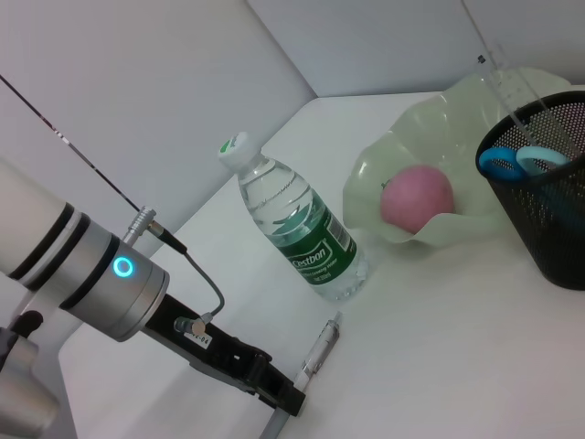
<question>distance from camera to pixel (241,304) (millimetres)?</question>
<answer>~625 mm.</answer>
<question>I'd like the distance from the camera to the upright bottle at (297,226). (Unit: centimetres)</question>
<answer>~47.2 cm.</answer>
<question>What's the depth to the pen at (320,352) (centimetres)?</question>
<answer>~47.1 cm.</answer>
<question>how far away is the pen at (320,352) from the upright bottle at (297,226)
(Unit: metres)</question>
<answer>~0.109 m.</answer>
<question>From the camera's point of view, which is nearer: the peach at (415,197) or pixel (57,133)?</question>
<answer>The peach at (415,197).</answer>
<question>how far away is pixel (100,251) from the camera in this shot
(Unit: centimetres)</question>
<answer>~36.6 cm.</answer>
